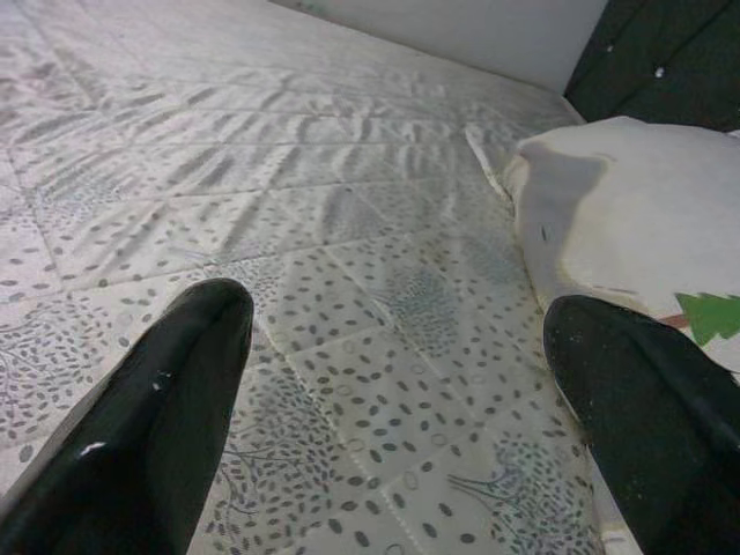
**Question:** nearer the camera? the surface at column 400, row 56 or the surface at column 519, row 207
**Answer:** surface at column 519, row 207

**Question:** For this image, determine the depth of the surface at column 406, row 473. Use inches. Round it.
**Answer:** 10

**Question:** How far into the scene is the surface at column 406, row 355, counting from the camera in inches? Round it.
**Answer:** 13

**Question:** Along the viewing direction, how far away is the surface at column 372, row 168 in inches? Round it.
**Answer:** 23

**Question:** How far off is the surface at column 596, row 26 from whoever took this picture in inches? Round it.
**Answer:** 46

